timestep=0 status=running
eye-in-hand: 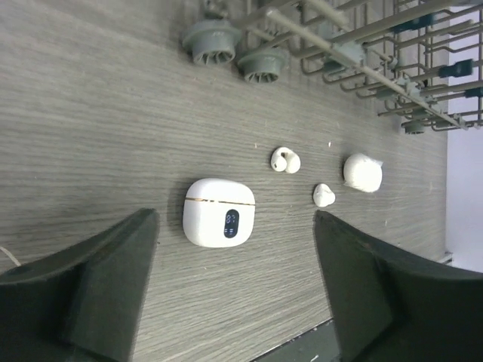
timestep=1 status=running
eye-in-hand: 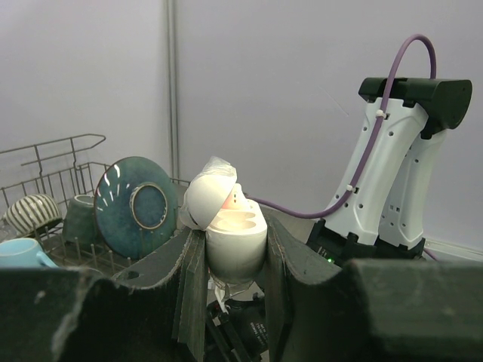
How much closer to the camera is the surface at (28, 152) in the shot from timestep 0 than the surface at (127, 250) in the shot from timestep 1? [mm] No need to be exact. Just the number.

406

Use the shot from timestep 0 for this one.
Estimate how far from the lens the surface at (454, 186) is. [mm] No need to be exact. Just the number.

672

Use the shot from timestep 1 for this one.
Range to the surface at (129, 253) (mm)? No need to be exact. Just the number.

546

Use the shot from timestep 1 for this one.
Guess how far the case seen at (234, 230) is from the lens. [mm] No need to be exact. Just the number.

110

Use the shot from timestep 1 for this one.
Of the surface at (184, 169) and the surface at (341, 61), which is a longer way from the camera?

surface at (184, 169)

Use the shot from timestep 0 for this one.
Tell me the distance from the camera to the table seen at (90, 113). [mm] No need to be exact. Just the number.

154

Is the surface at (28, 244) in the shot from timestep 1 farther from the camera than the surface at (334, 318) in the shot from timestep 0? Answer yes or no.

Yes.

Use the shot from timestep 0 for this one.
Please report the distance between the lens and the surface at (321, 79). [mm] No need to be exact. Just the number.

305

